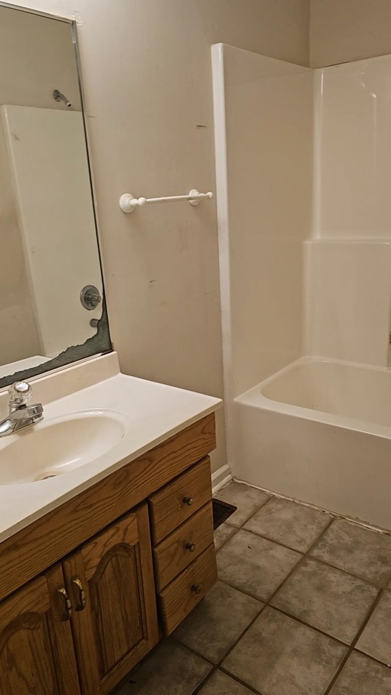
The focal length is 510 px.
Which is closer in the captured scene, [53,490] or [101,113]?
[53,490]

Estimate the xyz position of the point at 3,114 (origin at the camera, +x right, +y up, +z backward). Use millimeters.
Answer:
(-489, 593, -1294)

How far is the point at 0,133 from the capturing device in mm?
1299

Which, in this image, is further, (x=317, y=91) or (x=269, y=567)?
(x=317, y=91)

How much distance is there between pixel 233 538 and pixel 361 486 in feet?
1.75

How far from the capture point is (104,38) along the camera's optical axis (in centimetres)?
146

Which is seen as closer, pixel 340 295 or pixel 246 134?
pixel 246 134

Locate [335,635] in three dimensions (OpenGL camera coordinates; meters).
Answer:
(0.42, -0.85, -1.51)

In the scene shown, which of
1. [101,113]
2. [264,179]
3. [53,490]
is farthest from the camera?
[264,179]

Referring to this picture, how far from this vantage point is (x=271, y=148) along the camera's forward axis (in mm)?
2188

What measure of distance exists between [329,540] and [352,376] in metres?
0.89

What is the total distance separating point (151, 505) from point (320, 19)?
2.35 m

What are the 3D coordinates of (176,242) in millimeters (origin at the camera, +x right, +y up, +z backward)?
(-69, 378, -1837)

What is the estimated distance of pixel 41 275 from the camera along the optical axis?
1.46 m

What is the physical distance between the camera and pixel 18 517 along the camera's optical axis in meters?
0.92

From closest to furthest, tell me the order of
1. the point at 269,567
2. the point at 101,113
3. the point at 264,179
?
the point at 101,113
the point at 269,567
the point at 264,179

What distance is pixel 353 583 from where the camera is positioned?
5.57ft

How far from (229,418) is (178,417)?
101 cm

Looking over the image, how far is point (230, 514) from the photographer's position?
6.87ft

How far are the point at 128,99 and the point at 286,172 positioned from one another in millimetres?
977

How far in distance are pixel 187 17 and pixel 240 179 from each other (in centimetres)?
58

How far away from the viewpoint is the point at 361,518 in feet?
6.53

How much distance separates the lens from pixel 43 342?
1493mm
